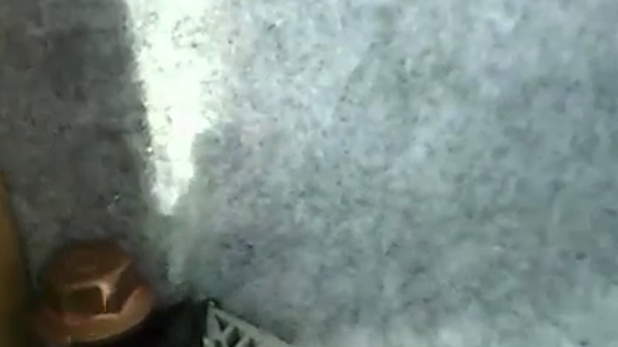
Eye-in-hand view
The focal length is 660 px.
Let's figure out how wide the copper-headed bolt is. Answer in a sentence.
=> Width-wise, the copper-headed bolt comes in at 18 mm.
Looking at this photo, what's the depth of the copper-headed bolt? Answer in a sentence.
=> The copper-headed bolt is at a depth of 100 mm.
